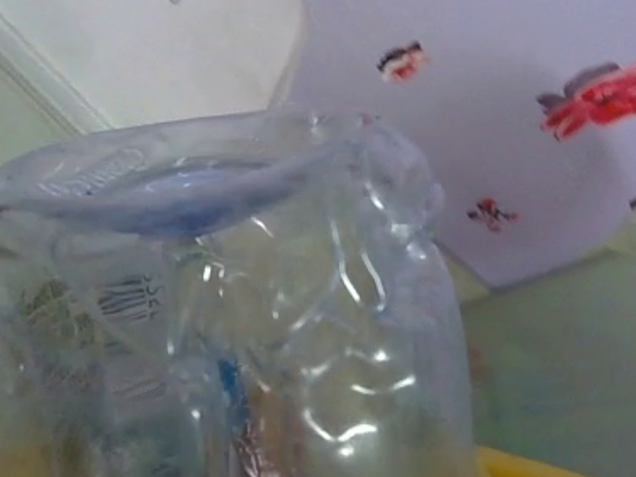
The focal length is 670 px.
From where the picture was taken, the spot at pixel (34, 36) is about 0.245 m away.
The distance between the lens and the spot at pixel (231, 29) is 0.373 m.
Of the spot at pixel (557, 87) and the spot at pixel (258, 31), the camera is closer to the spot at pixel (258, 31).
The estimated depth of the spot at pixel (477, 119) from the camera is 0.658 m.
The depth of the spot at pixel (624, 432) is 0.437 m.
